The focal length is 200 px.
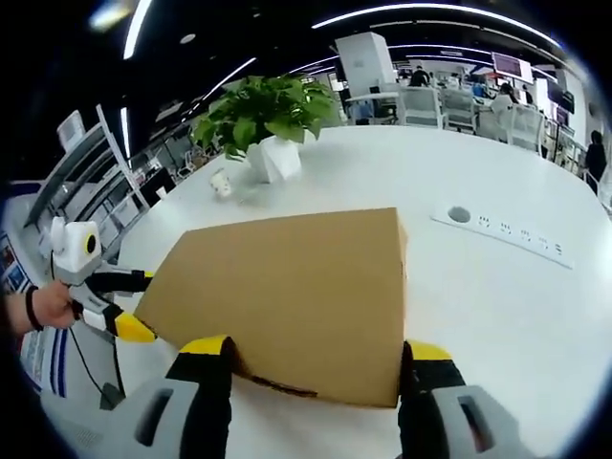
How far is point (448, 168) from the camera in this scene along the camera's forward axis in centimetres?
36.4

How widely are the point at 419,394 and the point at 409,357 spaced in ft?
0.093

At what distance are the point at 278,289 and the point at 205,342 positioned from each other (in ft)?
0.192

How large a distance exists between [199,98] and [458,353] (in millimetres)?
6907

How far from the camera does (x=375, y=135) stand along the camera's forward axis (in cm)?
64.8

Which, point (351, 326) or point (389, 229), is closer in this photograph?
point (351, 326)

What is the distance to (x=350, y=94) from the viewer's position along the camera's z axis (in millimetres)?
3888

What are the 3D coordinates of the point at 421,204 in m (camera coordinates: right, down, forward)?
(0.181, -0.071, 0.302)

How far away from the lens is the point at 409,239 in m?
0.257

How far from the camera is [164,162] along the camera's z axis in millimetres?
4398

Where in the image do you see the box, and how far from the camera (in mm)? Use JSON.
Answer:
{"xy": [288, 296], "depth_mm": 122}

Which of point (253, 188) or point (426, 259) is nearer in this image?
point (426, 259)

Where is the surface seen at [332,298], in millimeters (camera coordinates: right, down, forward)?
(10, 30, 113)

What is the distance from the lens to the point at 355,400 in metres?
0.068

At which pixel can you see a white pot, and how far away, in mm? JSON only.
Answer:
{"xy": [273, 157], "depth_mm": 474}

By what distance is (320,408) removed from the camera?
141 mm

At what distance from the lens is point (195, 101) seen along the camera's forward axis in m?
4.069

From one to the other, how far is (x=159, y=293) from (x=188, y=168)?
4.874m

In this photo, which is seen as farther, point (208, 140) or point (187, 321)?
point (208, 140)

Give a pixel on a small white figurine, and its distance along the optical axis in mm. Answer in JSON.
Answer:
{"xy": [220, 182], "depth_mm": 540}

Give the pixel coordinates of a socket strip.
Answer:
[506, 229]
